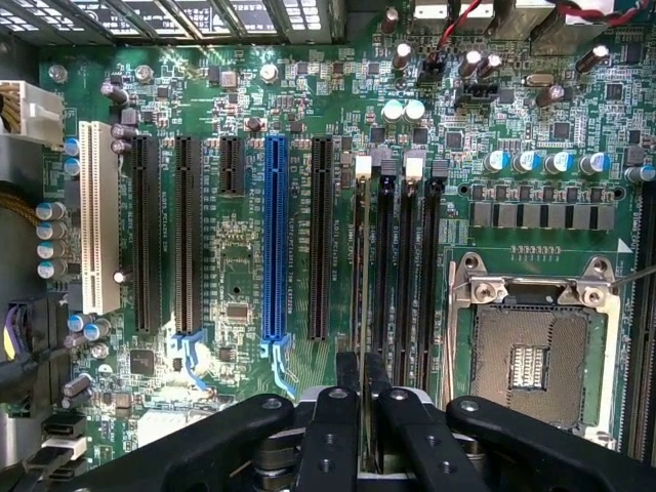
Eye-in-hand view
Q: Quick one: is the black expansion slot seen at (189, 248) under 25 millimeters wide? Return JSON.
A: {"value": true}
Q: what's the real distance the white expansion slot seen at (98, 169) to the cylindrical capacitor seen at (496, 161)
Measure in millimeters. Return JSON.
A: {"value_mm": 171}
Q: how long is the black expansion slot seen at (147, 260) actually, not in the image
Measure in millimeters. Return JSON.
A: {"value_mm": 90}
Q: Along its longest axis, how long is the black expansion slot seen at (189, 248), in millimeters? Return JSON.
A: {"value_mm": 88}
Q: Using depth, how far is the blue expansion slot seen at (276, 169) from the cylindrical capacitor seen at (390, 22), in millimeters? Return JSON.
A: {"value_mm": 77}
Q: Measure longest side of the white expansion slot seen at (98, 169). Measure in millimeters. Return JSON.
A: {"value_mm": 84}
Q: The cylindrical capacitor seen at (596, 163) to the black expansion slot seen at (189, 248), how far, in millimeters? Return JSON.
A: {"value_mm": 178}
